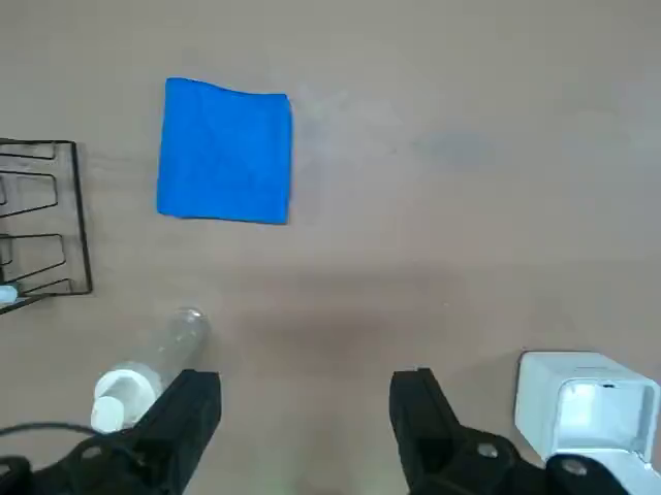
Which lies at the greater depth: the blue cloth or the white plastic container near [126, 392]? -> The blue cloth is further away.
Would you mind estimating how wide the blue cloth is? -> 0.179m or so.
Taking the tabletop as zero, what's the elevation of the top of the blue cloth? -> It reaches 0.040m.
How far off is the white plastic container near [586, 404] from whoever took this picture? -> 0.622m from the camera.
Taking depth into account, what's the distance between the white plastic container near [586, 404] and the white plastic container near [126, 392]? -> 0.652m or so.
